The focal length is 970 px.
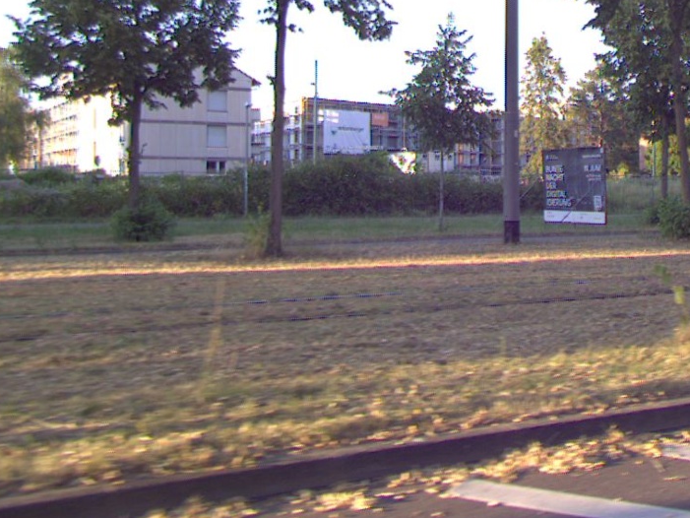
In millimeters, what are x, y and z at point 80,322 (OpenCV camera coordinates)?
(-2266, 503, 8992)

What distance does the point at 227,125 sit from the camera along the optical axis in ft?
265

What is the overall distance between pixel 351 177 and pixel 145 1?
15186 mm

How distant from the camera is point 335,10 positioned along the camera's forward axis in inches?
708

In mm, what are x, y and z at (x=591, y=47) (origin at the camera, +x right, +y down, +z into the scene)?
(9377, -7701, 35529)

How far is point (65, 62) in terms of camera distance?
2709cm

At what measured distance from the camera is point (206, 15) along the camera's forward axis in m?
28.9

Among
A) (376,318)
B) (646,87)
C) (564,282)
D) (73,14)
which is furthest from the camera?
(646,87)

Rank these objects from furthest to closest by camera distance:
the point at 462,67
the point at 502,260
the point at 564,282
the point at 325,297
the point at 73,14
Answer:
the point at 462,67, the point at 73,14, the point at 502,260, the point at 564,282, the point at 325,297

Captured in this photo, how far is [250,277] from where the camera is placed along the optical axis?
12.3 m

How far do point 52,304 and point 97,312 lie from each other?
1.08 meters

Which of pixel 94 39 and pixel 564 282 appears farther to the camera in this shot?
pixel 94 39

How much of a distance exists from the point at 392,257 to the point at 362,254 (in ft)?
4.22

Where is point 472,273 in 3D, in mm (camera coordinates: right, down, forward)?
(1666, 177, 12505)

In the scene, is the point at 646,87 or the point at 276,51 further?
the point at 646,87

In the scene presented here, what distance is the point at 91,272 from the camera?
1346 centimetres

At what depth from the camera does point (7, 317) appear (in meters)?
9.21

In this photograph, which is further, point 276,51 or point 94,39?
point 94,39

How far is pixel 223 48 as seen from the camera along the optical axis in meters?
28.8

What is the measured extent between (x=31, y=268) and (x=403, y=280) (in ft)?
18.9

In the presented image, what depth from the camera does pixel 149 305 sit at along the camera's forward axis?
9.81 metres

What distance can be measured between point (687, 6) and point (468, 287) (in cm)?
1378

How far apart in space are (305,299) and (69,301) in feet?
7.81
